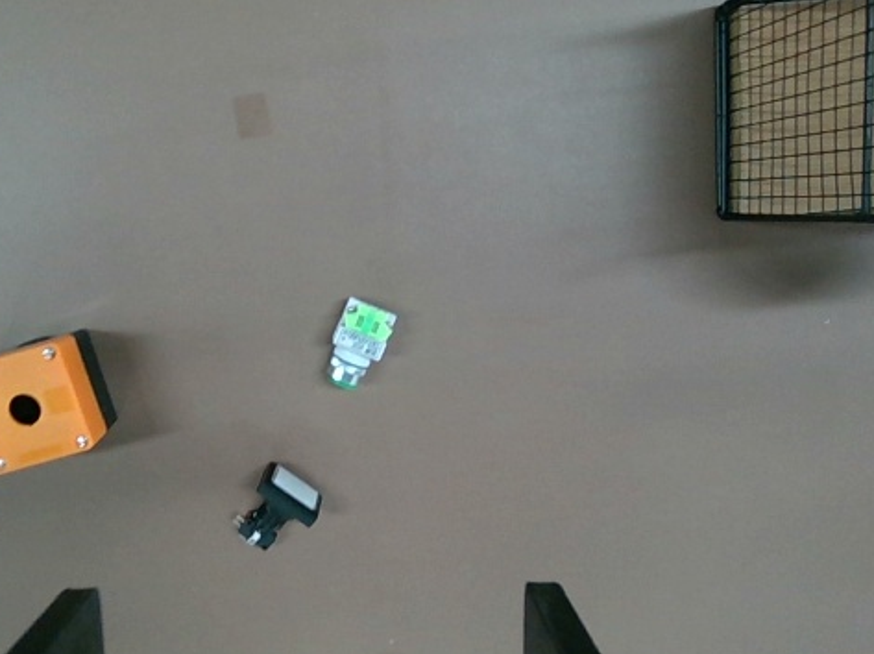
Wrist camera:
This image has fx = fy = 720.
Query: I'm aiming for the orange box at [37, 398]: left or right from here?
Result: Left
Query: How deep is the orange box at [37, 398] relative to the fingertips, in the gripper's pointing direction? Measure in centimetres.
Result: 31.5 cm
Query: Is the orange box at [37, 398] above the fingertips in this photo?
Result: Yes
